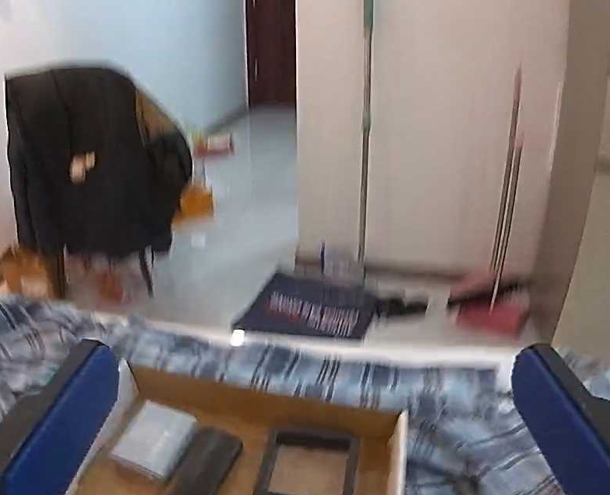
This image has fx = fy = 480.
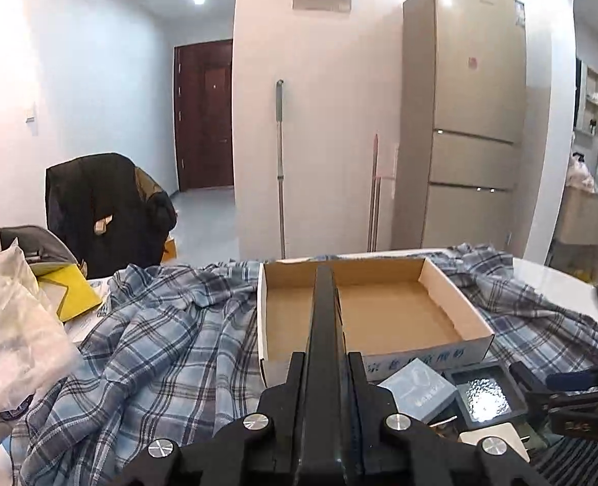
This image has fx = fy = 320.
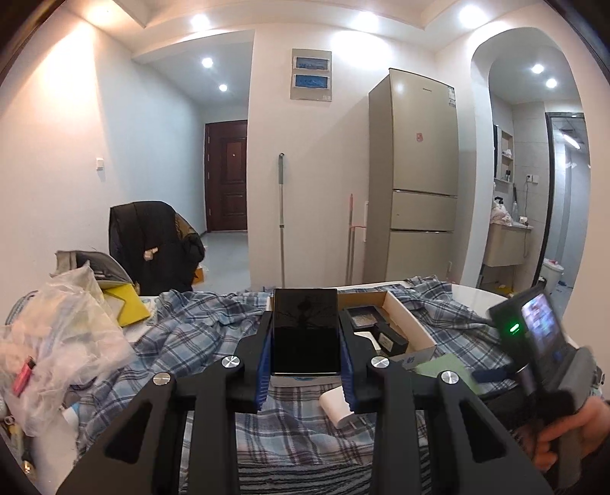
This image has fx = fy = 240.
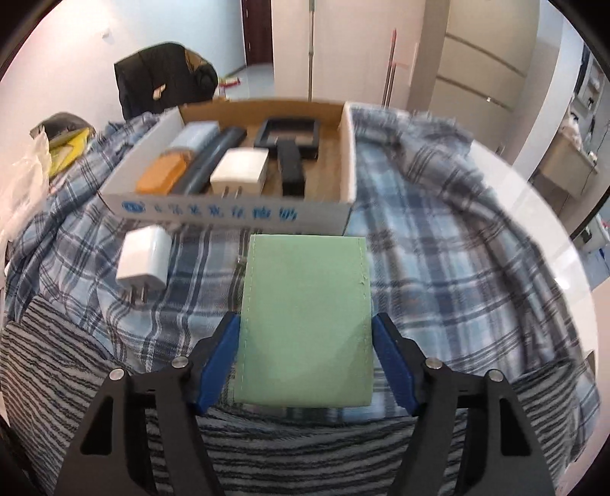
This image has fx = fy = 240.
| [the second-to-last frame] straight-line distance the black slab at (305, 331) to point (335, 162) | 176 cm |
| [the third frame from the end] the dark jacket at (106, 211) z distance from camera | 124 cm |
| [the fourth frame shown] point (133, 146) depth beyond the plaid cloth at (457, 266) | 10 cm |
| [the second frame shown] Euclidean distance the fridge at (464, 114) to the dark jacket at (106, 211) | 166 cm |
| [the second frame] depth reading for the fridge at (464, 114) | 119 cm |
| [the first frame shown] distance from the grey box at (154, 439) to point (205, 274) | 166 cm |
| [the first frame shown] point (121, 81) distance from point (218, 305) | 89 cm |
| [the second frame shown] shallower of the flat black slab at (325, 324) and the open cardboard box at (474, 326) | the flat black slab |
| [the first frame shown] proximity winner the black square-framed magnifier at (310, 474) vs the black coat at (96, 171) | the black square-framed magnifier |
